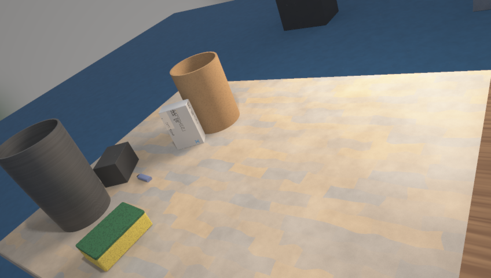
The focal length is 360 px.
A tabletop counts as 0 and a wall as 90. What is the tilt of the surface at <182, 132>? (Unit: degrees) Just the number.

90

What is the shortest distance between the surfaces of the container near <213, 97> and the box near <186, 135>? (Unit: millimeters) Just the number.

6

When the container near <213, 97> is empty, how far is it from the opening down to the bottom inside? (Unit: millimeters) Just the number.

150

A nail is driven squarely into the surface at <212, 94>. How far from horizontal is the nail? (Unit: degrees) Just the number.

0

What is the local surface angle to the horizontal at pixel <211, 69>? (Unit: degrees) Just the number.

90

